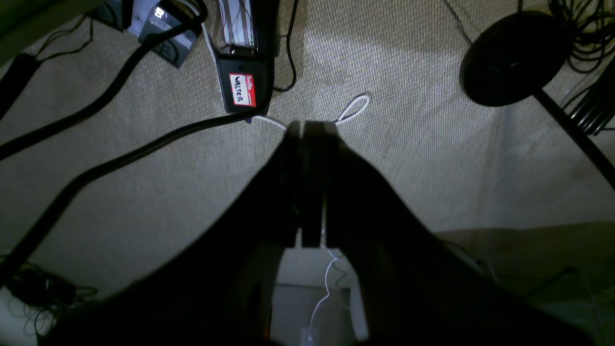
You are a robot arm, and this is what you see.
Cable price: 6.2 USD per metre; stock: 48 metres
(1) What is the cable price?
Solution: 6.2 USD per metre
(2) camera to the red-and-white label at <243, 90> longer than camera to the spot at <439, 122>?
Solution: No.
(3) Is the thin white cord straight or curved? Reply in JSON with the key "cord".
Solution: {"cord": "curved"}
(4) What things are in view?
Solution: Black cables, a small labelled black device, a round black base with a rod, a thin white cord, dark gripper fingers
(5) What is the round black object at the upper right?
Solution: It is a black disc-shaped base with a thin rod attached to it.
